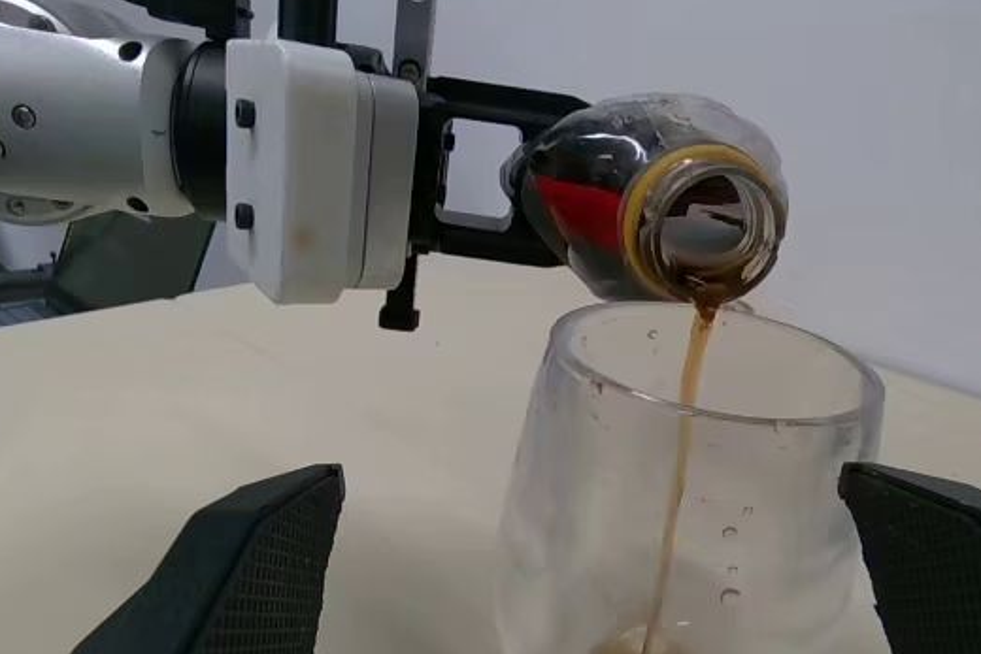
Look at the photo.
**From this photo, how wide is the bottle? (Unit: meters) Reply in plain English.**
0.040 meters or so.

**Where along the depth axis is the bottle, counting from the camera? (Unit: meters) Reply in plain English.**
Approximately 0.135 meters.

